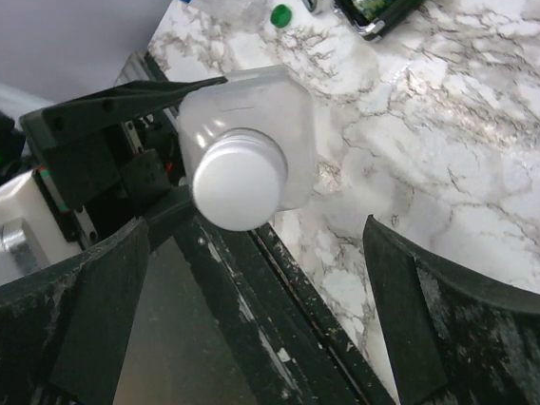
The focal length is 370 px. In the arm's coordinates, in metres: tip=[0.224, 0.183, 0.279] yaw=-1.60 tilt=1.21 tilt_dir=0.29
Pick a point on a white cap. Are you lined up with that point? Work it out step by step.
White cap: at (241, 174)
Going straight down, the gripper lands at: (449, 246)
Error right in the picture ≈ -0.006 m
Error up in the picture ≈ 0.022 m
Picture right, in the arm's axes = (cos(yaw), sin(yaw)) = (cos(-1.60), sin(-1.60)) = (-0.029, -1.000)
Picture up, in the arm's axes = (-sin(yaw), cos(yaw)) = (1.000, -0.029)
Move = error right × picture right + error up × picture up = -0.006 × (-0.029, -1.000) + 0.022 × (1.000, -0.029) = (0.022, 0.005) m
New position = tip + move = (0.224, 0.183) + (0.022, 0.005) = (0.246, 0.188) m
Distance to move = √(0.022² + 0.005²) = 0.023 m
Lined up (within 0.02 m)? 0.023 ≥ 0.02, so no
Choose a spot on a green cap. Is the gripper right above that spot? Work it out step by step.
Green cap: at (282, 14)
Going straight down, the gripper lands at: (449, 246)
Error right in the picture ≈ -0.177 m
Error up in the picture ≈ 0.325 m
Picture right, in the arm's axes = (cos(yaw), sin(yaw)) = (cos(-1.60), sin(-1.60)) = (-0.029, -1.000)
Picture up, in the arm's axes = (-sin(yaw), cos(yaw)) = (1.000, -0.029)
Move = error right × picture right + error up × picture up = -0.177 × (-0.029, -1.000) + 0.325 × (1.000, -0.029) = (0.330, 0.168) m
New position = tip + move = (0.224, 0.183) + (0.330, 0.168) = (0.554, 0.351) m
Distance to move = √(0.330² + 0.168²) = 0.370 m
Lined up (within 0.02 m)? 0.370 ≥ 0.02, so no
